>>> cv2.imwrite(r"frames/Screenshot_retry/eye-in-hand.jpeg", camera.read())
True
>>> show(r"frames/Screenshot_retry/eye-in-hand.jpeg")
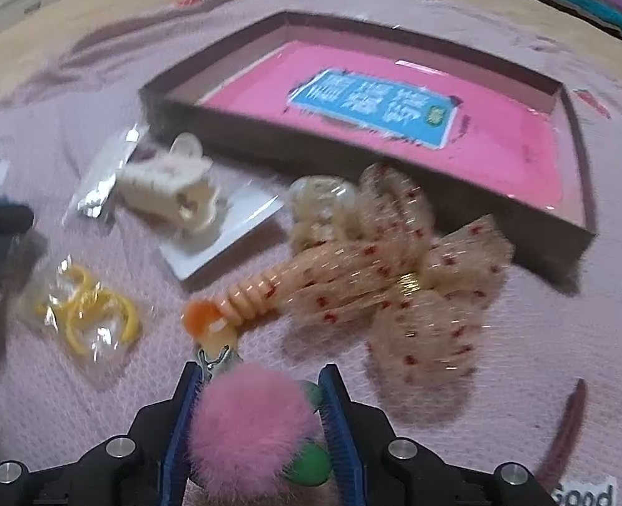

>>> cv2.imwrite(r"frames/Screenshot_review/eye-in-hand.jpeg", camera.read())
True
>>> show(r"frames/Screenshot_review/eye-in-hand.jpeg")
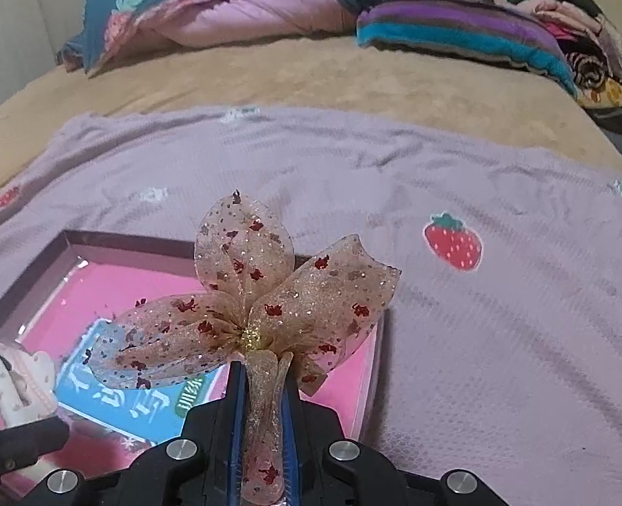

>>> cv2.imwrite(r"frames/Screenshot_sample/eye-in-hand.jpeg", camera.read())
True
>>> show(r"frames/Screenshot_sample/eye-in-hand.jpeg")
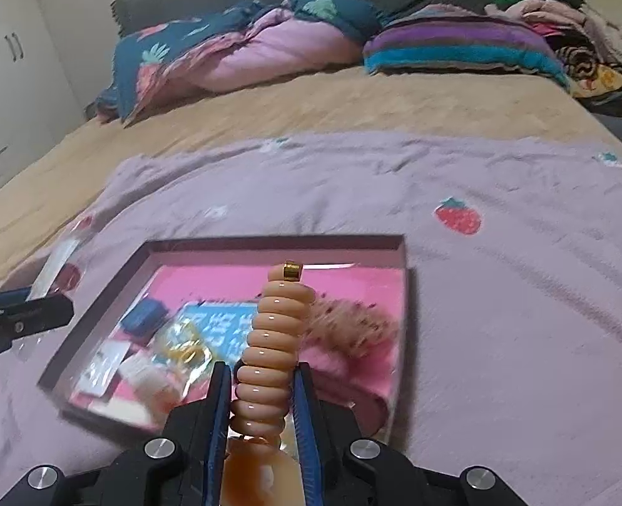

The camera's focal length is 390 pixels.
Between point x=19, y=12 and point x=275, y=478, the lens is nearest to point x=275, y=478.
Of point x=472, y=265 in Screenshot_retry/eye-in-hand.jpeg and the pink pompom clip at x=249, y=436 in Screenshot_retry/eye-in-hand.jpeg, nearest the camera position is the pink pompom clip at x=249, y=436 in Screenshot_retry/eye-in-hand.jpeg.
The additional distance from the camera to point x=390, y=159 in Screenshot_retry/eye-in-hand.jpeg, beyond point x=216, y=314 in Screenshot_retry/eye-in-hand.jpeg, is 1.1 inches.
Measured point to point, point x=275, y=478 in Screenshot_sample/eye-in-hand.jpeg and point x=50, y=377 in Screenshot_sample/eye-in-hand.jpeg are 12.0 inches apart.
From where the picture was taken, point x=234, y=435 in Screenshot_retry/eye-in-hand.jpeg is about 3.6 inches away.
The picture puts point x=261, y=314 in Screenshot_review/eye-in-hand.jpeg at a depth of 5.2 inches.
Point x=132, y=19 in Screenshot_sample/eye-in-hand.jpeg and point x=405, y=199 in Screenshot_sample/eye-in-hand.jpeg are 88.3 inches apart.
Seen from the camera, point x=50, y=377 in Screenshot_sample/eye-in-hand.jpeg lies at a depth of 11.3 inches.
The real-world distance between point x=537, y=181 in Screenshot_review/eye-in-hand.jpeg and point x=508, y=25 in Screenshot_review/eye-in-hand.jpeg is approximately 27.5 inches.
